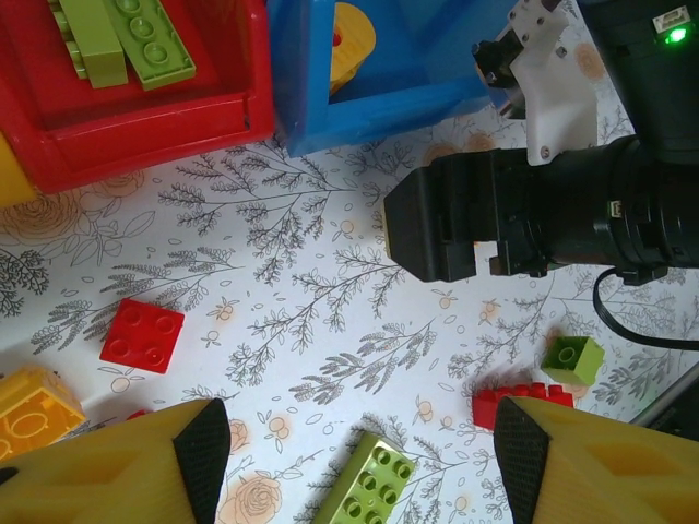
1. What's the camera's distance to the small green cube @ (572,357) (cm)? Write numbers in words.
thirty-one centimetres
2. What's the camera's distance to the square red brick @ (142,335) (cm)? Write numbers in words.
twenty-one centimetres
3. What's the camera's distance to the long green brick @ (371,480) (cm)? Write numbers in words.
twenty-five centimetres
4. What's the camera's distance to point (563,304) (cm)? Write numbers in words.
thirty-five centimetres
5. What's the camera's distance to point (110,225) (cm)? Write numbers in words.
twenty-three centimetres
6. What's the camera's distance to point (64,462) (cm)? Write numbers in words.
seven centimetres
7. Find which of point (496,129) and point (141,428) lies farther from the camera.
point (496,129)
